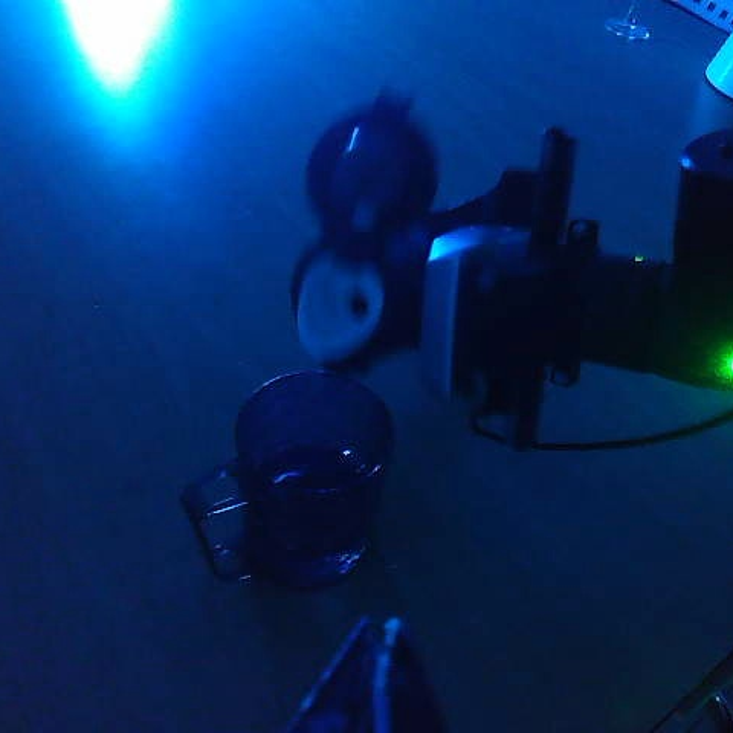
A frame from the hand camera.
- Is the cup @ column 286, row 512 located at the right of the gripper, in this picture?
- no
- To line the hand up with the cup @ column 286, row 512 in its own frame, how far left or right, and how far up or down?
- Shift 6.9 centimeters to the left and 14.1 centimeters down.
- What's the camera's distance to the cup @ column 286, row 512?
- Depth: 33.1 centimeters.
